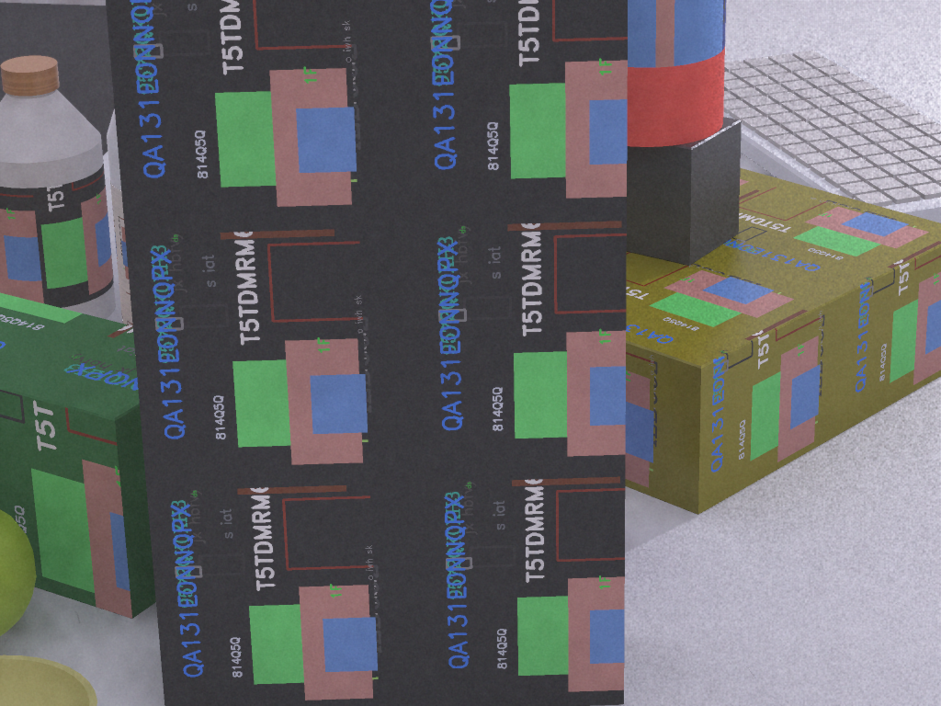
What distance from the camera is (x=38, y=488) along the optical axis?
3.496 ft

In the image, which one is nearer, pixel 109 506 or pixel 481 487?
pixel 481 487

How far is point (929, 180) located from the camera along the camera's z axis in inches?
58.54

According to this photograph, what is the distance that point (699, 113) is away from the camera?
47.08 inches

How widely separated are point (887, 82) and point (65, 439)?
2.768 ft

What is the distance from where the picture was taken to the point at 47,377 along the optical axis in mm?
1064

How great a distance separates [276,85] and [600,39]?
0.117 meters

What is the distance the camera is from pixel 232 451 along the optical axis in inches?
37.10

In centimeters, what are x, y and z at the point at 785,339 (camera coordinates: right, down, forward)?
(14.7, -0.6, 115.3)

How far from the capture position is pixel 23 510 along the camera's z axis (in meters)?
1.076

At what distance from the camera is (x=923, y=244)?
123.7 cm

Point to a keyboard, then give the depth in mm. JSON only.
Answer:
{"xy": [835, 131], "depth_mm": 1571}

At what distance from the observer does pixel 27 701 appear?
98.8 cm

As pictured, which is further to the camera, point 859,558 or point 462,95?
point 859,558

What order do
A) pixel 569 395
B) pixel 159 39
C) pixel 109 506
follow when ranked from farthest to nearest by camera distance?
pixel 109 506, pixel 569 395, pixel 159 39

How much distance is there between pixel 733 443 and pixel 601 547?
0.198 m

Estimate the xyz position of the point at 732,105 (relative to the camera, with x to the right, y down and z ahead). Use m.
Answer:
(0.173, -0.163, 1.624)

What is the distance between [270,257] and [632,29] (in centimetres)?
32.4
